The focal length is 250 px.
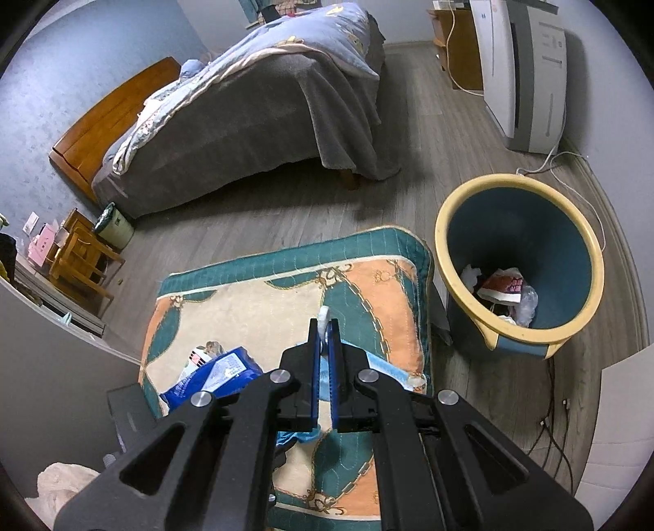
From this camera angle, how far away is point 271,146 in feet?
2.305

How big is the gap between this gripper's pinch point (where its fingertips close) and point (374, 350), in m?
0.164

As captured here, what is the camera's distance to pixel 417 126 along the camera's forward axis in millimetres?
883

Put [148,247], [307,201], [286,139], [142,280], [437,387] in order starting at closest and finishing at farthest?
[437,387]
[286,139]
[307,201]
[142,280]
[148,247]

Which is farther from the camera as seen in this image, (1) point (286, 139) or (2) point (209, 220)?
(2) point (209, 220)

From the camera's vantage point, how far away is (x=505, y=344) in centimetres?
20.0

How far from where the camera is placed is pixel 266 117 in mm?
617

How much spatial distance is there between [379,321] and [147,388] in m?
0.454

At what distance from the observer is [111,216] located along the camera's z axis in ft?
3.962

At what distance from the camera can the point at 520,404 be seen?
0.324 meters

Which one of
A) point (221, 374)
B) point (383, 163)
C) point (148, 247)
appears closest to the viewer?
point (221, 374)

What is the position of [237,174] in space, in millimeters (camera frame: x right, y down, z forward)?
(-319, -343, 843)

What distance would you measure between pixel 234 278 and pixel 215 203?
32.07 inches

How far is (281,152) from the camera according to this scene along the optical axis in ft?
2.353

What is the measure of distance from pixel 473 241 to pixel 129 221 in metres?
1.997

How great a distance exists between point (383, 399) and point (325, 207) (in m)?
0.757

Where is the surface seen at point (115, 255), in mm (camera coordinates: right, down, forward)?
(-1310, -80, 1180)

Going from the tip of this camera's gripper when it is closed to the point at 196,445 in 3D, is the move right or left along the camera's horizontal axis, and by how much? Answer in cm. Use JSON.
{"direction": "left", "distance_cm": 3.4}

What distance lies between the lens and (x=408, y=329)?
10.79 inches

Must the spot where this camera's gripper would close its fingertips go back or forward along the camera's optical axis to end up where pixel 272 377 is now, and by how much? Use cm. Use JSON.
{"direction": "back", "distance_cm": 5.1}

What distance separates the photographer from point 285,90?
532 millimetres

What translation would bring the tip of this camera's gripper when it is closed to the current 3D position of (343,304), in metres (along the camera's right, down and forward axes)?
(0.023, 0.010, 0.190)

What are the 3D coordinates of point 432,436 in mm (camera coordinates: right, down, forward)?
(34, 53, 61)

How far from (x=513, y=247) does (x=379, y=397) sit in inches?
18.17

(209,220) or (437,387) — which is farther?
(209,220)

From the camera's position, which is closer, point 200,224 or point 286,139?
point 286,139

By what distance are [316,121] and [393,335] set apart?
0.528 metres
